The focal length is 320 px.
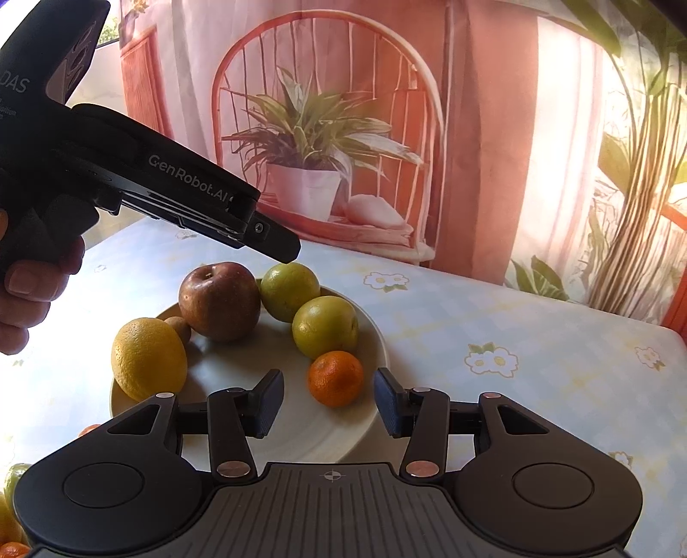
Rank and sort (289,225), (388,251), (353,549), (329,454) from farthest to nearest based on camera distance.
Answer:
(289,225) > (388,251) > (329,454) > (353,549)

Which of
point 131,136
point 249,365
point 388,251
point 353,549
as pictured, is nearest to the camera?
point 353,549

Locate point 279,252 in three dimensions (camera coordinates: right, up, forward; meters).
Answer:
(-0.026, 0.025, 0.167)

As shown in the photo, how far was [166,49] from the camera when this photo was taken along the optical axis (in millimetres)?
419

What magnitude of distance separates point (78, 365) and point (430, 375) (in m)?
0.313

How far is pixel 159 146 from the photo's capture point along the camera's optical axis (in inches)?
3.36

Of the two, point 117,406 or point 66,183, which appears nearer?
point 66,183

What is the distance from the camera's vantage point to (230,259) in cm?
37.2

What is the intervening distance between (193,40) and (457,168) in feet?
1.655

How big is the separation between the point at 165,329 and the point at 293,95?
1.252 feet

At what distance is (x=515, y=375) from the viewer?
209 millimetres

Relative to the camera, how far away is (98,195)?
110 millimetres

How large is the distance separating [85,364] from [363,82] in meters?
0.449

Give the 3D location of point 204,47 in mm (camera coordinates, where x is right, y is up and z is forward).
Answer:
(-217, 438, 396)

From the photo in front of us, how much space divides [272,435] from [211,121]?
1.783 ft

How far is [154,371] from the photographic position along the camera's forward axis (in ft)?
0.578

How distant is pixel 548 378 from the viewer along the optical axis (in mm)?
202

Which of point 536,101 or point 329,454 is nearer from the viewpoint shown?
point 329,454

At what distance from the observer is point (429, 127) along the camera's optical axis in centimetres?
34.2

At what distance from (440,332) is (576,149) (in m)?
0.288

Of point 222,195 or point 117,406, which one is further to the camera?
point 117,406

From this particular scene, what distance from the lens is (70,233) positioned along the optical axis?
4.15 inches

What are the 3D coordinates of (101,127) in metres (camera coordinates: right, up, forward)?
(-0.072, 0.055, 0.071)
